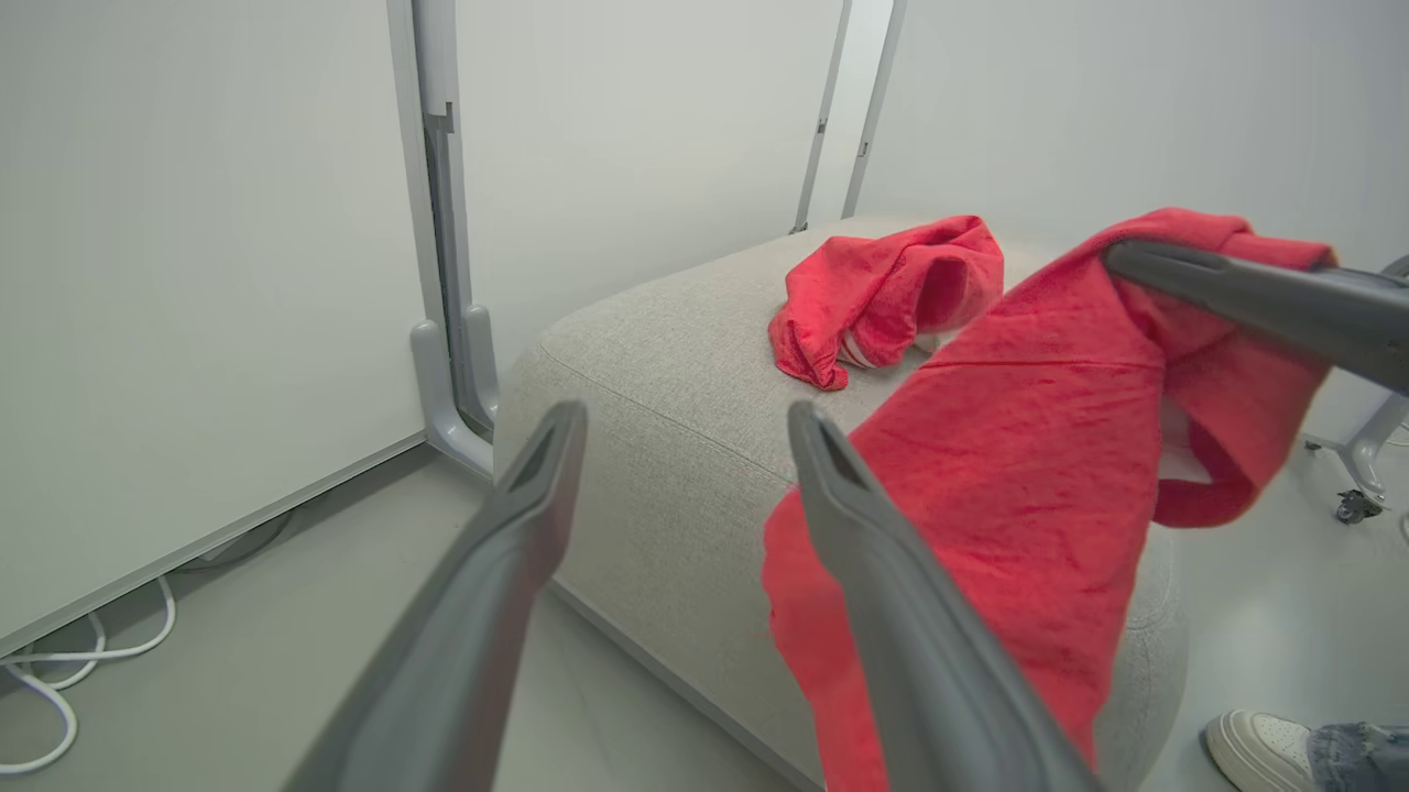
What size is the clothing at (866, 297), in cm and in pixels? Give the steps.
Actual size ~ 21.1 cm
Endpoints: (772, 343), (993, 238)
Size in the image = sqrt((993 - 772)**2 + (343 - 238)**2) = 245 px
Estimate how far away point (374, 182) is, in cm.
57.5
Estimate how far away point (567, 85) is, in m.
0.726
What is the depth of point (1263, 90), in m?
0.865
